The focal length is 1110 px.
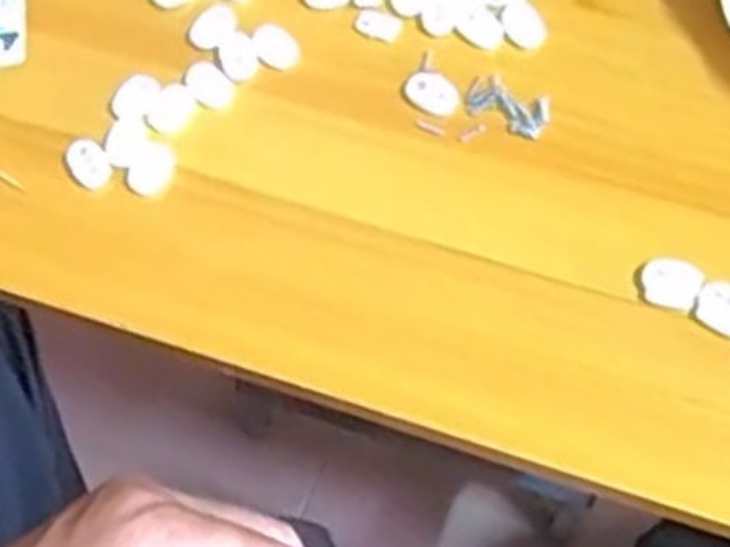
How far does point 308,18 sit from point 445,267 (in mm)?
137

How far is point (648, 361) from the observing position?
0.425 metres

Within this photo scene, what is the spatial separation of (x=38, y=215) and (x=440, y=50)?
0.186m

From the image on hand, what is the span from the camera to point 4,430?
1.696ft

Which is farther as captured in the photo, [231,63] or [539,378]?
[231,63]

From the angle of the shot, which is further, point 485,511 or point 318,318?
point 485,511

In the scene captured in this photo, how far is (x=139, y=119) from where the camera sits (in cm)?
47.2

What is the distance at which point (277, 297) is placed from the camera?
44.2 cm

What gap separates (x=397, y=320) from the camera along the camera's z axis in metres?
0.437

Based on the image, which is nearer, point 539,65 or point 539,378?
point 539,378

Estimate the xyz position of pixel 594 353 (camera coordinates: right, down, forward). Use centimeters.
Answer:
(8.8, 3.1, 42.9)

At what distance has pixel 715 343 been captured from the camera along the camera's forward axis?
16.66 inches

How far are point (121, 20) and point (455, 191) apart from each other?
0.172 metres

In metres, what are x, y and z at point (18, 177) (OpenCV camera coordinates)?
(-0.146, -0.041, 0.467)

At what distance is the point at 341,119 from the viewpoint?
47.5 cm

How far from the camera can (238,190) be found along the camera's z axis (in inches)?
18.14

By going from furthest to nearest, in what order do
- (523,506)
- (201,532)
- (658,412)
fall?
(523,506) → (658,412) → (201,532)

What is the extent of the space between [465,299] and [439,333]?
0.017 metres

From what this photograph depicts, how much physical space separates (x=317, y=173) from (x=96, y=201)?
0.303 ft

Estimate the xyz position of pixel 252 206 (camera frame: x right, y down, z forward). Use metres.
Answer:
(-0.046, -0.027, 0.453)

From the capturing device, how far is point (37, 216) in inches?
18.01

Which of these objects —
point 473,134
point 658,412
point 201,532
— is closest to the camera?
point 201,532

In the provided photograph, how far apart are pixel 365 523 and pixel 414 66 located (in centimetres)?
50.5
